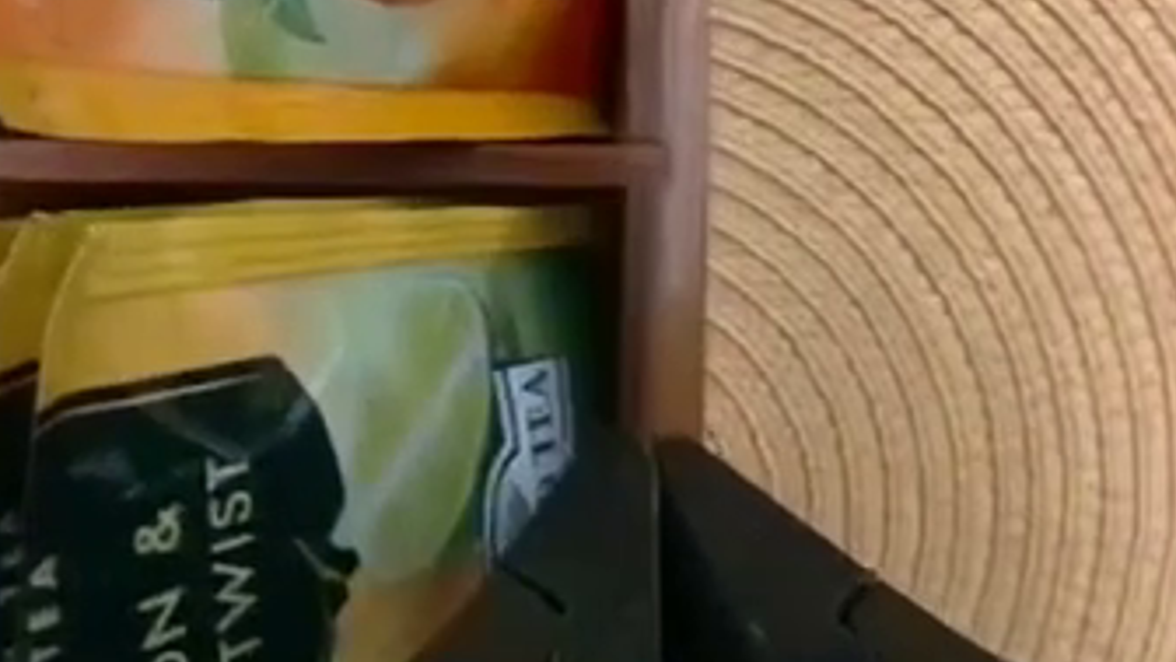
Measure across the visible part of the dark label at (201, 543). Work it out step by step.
Physical span ≈ 2.2 cm
Edge pixels: (56, 572), (338, 517)
Span in the image = sqrt((338 - 56)^2 + (572 - 517)^2) = 287 px
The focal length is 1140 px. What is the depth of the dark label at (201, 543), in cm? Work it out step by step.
Depth = focal length * physical span / span in the image = 1140 * 2.2 / 287 = 8.7 cm
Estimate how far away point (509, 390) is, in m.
0.106
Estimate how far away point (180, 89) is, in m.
0.085
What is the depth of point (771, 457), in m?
0.165
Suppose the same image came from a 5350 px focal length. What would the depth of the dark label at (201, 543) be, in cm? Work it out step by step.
Depth = focal length * physical span / span in the image = 5350 * 2.2 / 287 = 41.0 cm
